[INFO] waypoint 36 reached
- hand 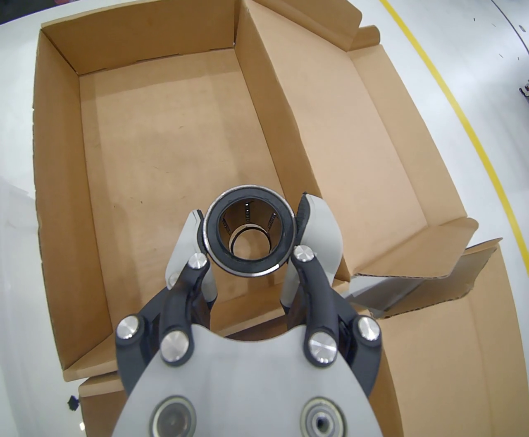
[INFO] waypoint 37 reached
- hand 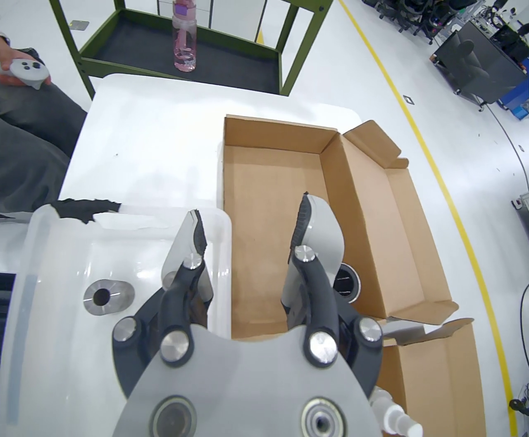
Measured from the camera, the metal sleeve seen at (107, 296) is 22 centimetres away.
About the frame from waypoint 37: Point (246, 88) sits 72 centimetres from the camera.
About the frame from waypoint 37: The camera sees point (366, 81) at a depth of 181 centimetres.
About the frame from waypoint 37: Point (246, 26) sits 149 centimetres from the camera.
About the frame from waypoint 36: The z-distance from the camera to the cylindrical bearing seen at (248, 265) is 10 centimetres.
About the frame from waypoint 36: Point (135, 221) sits 20 centimetres from the camera.
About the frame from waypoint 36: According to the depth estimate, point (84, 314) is 15 centimetres from the camera.
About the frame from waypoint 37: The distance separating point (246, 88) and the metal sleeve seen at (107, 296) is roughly 76 centimetres.
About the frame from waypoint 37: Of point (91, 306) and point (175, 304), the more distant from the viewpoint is point (91, 306).
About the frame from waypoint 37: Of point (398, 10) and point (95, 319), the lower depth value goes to point (95, 319).
